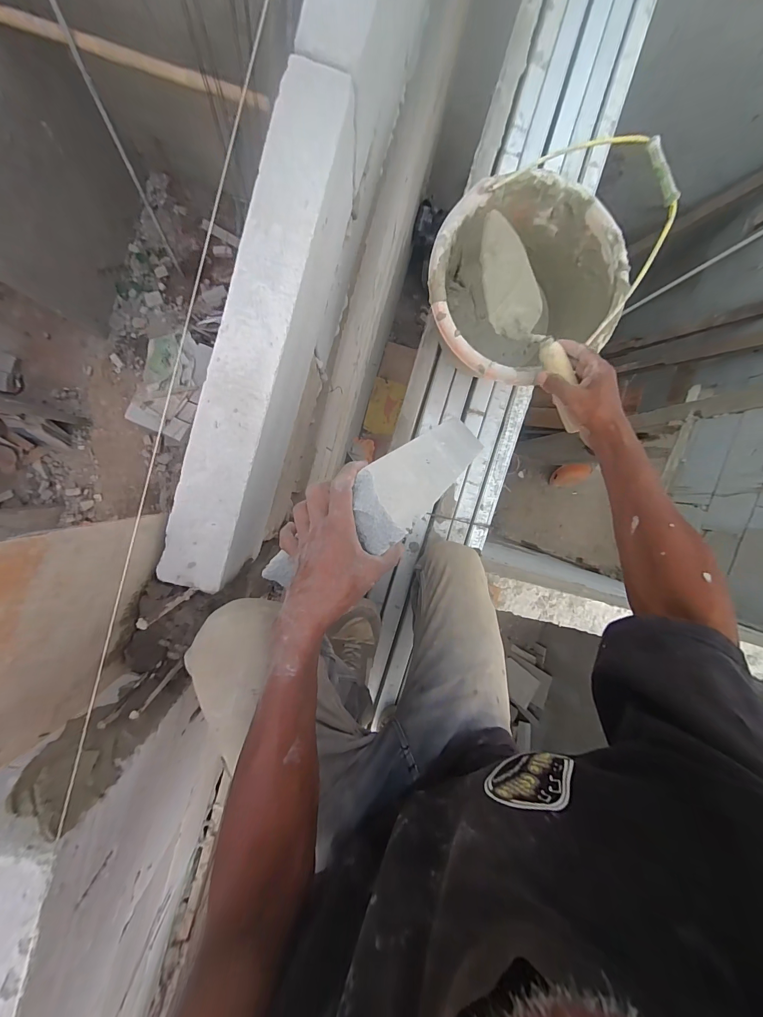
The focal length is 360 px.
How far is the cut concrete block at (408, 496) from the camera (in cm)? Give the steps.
Endpoints: (468, 428), (358, 538)
True span: about 20.1 cm
Span in pixels = sqrt((468 - 358)^2 + (538 - 428)^2) = 156 px
Depth = focal length * true span / span in pixels = 360 * 20.1 / 156 = 46.4 cm
